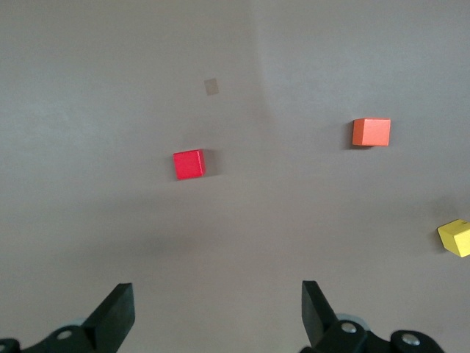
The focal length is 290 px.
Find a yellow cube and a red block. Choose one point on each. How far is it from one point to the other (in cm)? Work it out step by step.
Yellow cube: at (454, 233), depth ≈ 54.5 cm
Red block: at (189, 165), depth ≈ 52.1 cm
Gap across the image ≈ 52.2 cm
Depth gap = 54.5 - 52.1 = 2.4 cm
Straight-line distance = √(gap across the image² + depth gap²) = √(52.2² + 2.4²) = 52.3 cm
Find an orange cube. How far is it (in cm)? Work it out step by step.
Pixel: (371, 132)
Edges: (371, 118), (371, 145)
Apparent size = 145 - 118 = 27 px
True size ≈ 5.0 cm
Distance = focal length · true size / apparent size = 290 · 5.0 / 27 = 53.7 cm
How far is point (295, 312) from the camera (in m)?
0.615
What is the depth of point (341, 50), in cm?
53.2
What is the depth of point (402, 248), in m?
0.590
